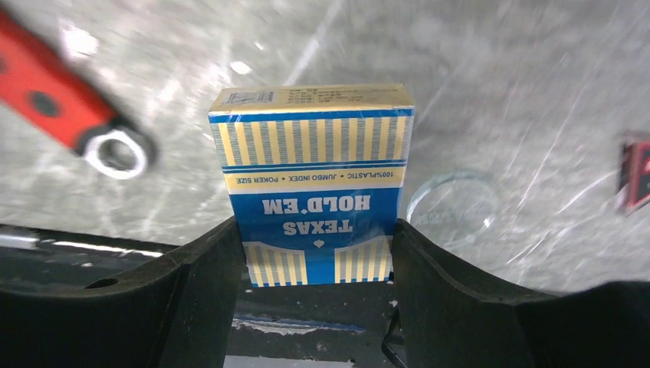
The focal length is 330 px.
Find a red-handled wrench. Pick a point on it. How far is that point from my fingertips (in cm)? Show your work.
Where the fingertips would meet: pixel (318, 224), depth ≈ 14.9 cm
Red-handled wrench: pixel (44, 91), depth ≈ 16.2 cm
Ahead = object depth - fingertip depth = 16.2 - 14.9 = 1.3 cm
Right of the fingertips ≈ -13.6 cm
Down from the fingertips ≈ -6.3 cm
Straight-line distance = √(ahead² + right² + down²) = √(1.3² + (-13.6)² + (-6.3)²) = 15.0 cm
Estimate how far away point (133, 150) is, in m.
0.19
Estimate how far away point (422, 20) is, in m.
0.17
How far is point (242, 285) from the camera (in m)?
0.26
